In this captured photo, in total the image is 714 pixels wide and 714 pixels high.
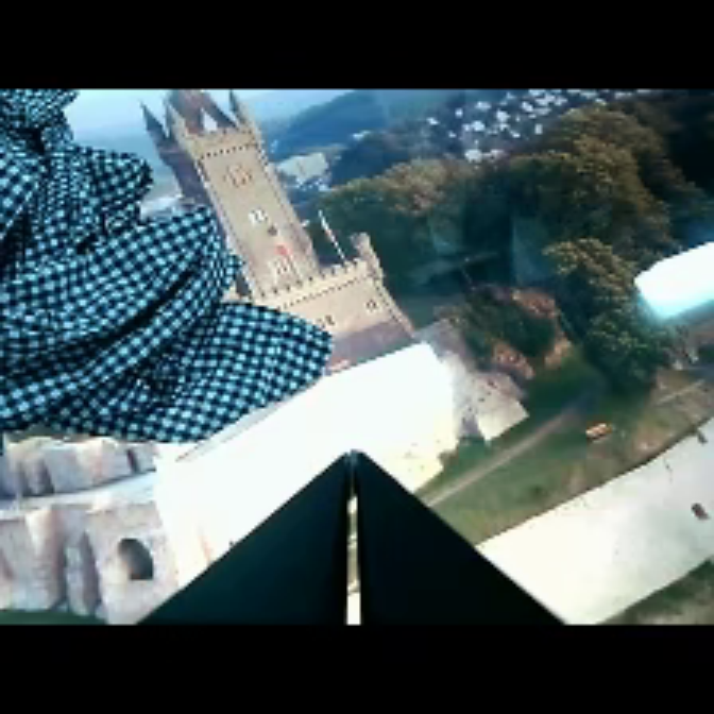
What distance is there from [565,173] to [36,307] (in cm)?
43.5

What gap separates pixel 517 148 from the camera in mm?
665

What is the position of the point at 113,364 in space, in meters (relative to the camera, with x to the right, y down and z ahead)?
(-0.157, -0.003, 0.548)

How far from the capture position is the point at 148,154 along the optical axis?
661mm

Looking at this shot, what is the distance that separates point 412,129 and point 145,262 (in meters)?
0.276

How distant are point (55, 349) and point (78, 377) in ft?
0.092

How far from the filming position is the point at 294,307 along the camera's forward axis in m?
0.605

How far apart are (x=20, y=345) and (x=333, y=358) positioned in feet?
0.729

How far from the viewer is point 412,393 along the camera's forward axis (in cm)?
56.4

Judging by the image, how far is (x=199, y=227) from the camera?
590mm

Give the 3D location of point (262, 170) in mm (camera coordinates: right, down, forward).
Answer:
(-61, -174, 667)

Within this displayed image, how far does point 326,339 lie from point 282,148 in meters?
0.198

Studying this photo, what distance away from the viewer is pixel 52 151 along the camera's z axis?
614 mm

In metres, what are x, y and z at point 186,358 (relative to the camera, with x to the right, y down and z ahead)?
(-0.110, -0.008, 0.573)

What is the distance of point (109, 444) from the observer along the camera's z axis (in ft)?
1.749

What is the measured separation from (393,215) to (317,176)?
3.10 inches

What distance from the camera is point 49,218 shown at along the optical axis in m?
0.556

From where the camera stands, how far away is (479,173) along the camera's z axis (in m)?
0.659
